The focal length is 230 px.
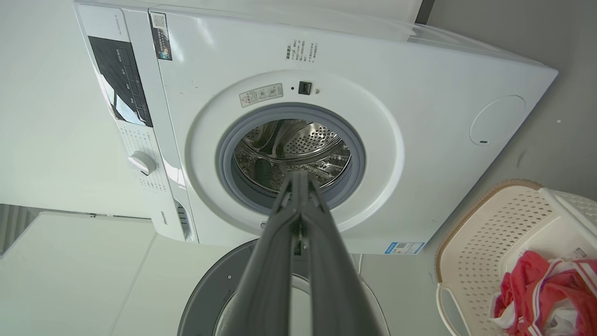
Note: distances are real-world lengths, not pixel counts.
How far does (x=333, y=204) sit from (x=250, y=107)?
0.333 metres

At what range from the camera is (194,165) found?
1.689ft

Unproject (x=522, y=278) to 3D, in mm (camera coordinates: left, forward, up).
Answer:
(-418, 400, -208)

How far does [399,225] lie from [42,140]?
1.578 m

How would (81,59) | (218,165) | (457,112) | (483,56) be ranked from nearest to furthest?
1. (483,56)
2. (457,112)
3. (218,165)
4. (81,59)

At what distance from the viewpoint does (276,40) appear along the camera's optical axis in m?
0.347

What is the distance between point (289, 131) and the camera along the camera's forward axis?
0.900 metres

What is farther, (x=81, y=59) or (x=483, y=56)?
(x=81, y=59)

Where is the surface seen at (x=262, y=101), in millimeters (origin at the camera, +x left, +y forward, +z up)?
(63, 429, 121)

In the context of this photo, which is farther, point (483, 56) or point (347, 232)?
point (347, 232)

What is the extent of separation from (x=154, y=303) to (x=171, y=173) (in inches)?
35.87

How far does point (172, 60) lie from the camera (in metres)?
0.364

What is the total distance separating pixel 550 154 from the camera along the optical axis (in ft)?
1.391

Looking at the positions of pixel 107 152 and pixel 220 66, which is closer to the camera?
pixel 220 66

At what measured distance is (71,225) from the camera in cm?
130.8

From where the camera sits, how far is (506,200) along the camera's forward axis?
1.289 ft

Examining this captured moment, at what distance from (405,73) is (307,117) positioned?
0.185m

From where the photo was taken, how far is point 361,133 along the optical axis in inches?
18.79

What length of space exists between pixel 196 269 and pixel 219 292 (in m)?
0.748

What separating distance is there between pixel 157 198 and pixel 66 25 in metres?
0.759

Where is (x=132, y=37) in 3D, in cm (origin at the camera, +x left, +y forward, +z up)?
(25.0, 34.3, 19.6)

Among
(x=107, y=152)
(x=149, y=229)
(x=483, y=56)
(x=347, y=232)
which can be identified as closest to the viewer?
(x=483, y=56)

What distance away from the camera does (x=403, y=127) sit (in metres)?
0.449
